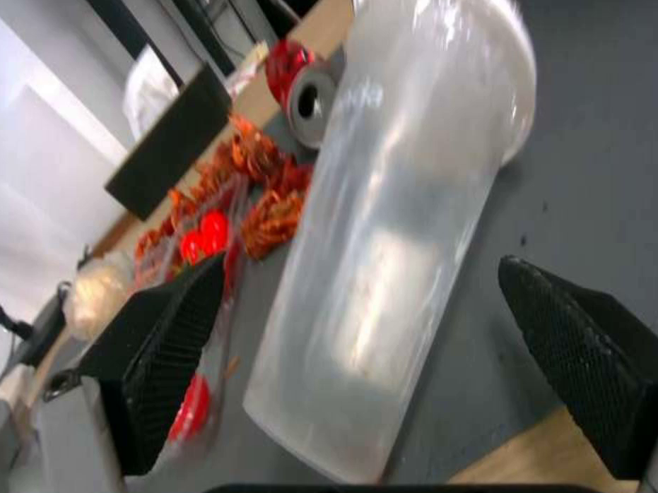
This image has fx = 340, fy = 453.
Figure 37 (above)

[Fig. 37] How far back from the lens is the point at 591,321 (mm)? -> 82 mm
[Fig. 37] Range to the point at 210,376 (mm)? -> 247 mm
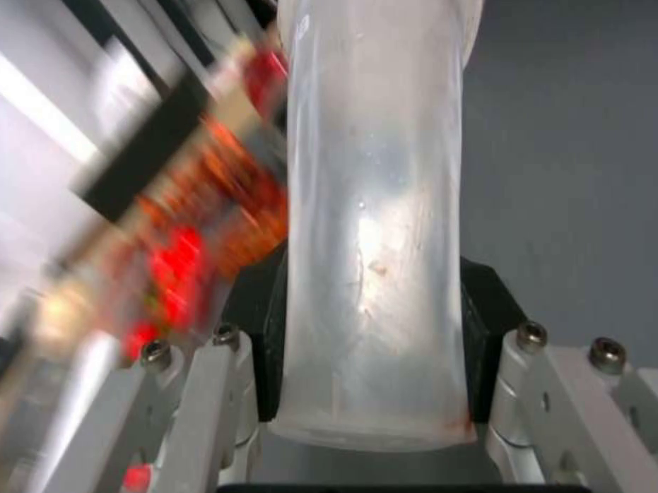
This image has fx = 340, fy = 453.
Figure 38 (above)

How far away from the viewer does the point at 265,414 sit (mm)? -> 95 mm
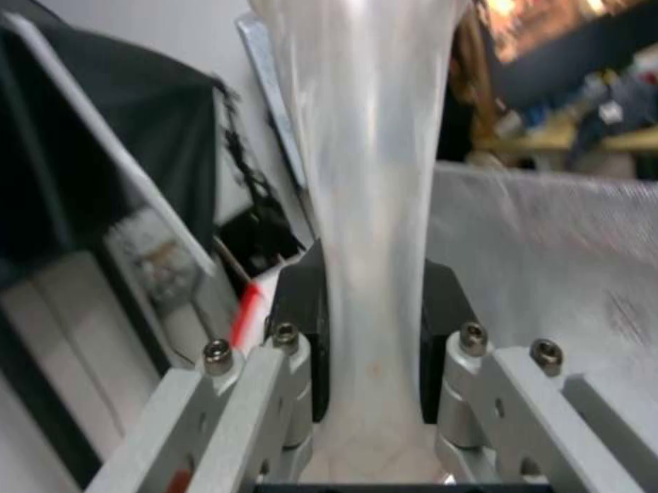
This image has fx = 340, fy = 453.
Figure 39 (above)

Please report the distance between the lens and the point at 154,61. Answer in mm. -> 1072 mm
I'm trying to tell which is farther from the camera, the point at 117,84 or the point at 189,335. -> the point at 189,335
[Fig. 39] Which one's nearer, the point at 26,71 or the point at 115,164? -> the point at 26,71
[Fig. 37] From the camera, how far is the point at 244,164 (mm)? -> 374 mm
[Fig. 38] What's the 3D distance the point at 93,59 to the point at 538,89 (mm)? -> 885 mm
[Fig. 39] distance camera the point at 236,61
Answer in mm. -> 2347 mm
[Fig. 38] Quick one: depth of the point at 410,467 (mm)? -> 143 mm
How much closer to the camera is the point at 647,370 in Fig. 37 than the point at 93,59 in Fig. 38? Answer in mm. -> 686 mm
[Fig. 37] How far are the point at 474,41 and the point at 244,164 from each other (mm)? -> 285 mm
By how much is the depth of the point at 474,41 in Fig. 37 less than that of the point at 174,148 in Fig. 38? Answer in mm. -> 452 mm
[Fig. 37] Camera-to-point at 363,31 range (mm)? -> 150 mm
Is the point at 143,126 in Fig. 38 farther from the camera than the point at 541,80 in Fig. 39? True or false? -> false
